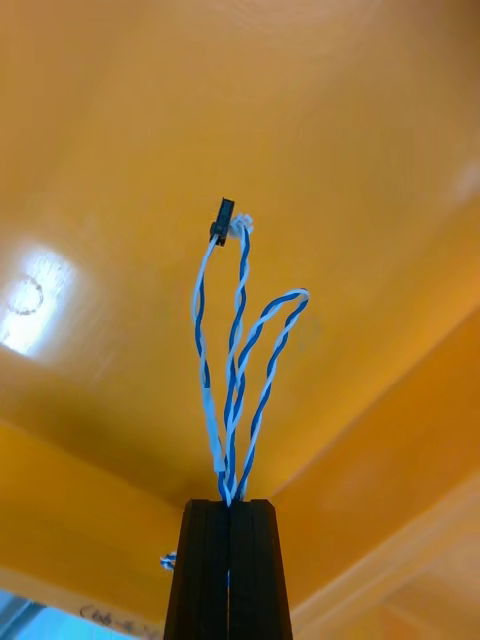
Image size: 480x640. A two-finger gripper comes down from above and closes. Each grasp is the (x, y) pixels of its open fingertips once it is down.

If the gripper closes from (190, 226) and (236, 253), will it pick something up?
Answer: Yes

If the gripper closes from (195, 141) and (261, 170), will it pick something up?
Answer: No

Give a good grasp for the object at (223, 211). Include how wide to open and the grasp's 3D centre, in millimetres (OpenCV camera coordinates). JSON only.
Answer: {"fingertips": [[183, 229], [244, 253]], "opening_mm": 30, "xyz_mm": [-8, -35, 178]}

